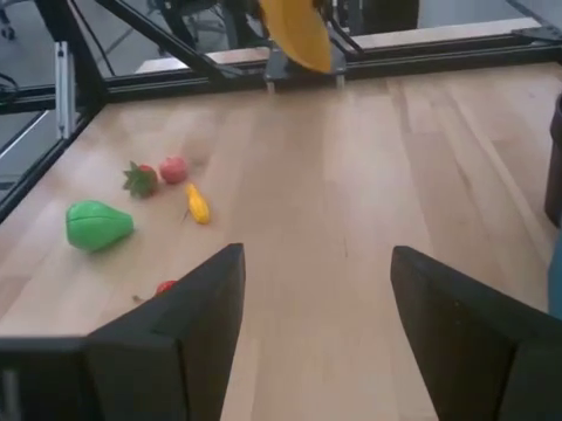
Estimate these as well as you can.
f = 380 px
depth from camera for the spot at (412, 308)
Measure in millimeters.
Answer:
93 millimeters
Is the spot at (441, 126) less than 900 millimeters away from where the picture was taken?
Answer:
yes
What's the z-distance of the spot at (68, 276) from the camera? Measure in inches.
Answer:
14.3 inches
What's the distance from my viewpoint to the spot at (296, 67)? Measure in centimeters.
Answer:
59.9 centimeters
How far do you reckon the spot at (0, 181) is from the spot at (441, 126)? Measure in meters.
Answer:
2.482 meters
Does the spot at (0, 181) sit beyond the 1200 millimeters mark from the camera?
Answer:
yes
